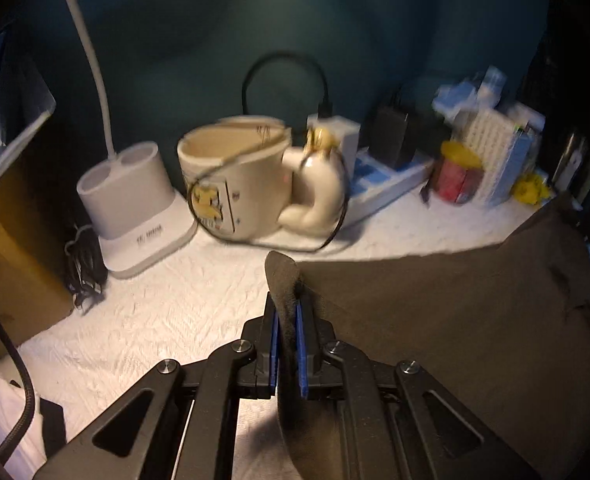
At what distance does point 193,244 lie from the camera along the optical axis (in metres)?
0.192

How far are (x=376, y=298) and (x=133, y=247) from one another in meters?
0.197

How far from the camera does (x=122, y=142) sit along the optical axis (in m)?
0.166

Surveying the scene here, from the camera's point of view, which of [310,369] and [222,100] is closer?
[310,369]

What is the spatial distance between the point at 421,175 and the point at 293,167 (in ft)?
0.559

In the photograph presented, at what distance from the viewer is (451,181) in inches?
8.70

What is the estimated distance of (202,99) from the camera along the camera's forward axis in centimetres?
17.5

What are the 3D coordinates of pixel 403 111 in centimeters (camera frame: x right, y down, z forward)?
(10.6, -12.3, 19.0)

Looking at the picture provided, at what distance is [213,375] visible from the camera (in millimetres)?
61

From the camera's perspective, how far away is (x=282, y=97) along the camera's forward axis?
18.9cm

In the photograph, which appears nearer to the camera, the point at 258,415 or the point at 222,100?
the point at 258,415

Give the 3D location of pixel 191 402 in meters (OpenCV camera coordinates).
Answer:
(-0.034, 0.053, 0.060)

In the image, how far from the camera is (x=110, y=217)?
164 millimetres

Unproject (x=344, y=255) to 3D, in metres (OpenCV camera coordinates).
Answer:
(0.039, 0.012, 0.188)

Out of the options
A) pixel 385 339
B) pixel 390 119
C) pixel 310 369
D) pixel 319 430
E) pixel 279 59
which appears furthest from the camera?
pixel 390 119

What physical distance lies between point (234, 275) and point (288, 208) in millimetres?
69

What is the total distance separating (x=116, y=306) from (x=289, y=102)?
0.747ft

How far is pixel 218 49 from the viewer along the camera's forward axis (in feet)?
0.458

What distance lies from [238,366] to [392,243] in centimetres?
16.8

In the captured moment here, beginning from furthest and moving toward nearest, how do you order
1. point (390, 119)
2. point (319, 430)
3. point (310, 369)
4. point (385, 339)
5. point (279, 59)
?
point (390, 119) → point (279, 59) → point (385, 339) → point (319, 430) → point (310, 369)

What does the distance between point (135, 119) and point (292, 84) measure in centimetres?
14.3

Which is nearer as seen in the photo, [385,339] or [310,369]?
[310,369]

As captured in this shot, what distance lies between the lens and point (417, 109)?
204mm
